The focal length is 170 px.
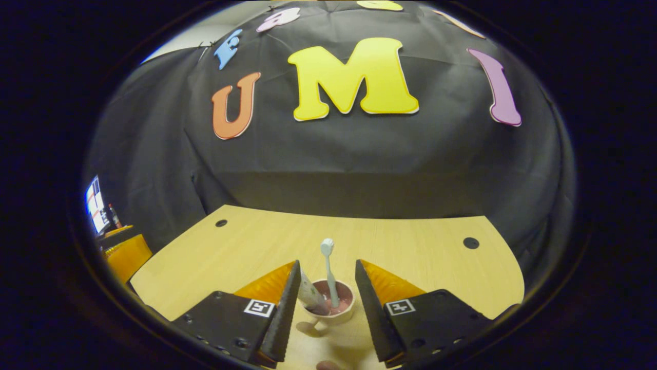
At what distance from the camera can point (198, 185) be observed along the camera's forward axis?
27.27 inches

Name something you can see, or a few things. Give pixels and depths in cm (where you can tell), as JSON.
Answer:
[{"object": "counter", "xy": [410, 252], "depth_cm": 36.2}, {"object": "toothbrush", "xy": [328, 267]}, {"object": "cup", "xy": [328, 308]}, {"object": "toothpaste", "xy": [310, 295]}]

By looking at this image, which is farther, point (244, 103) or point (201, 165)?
point (201, 165)

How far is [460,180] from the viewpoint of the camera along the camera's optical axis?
37.6cm

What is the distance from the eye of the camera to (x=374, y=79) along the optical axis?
0.348 meters

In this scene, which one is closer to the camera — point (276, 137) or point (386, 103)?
point (386, 103)

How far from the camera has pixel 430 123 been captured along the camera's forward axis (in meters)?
0.344

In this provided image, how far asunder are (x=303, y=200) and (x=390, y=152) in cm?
34.8

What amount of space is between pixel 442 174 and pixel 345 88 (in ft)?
1.284

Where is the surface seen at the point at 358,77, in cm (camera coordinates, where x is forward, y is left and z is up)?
(36.1, -8.1, 35.6)

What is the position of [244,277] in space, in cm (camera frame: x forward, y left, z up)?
(31.1, 20.6, -24.5)

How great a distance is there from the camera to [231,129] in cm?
56.0

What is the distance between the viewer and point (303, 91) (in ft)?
1.399

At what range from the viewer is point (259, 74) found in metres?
0.436

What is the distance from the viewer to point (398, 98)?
35.2cm

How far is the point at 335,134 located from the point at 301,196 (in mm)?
269

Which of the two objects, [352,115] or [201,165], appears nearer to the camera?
[352,115]

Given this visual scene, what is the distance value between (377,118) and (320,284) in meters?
0.450
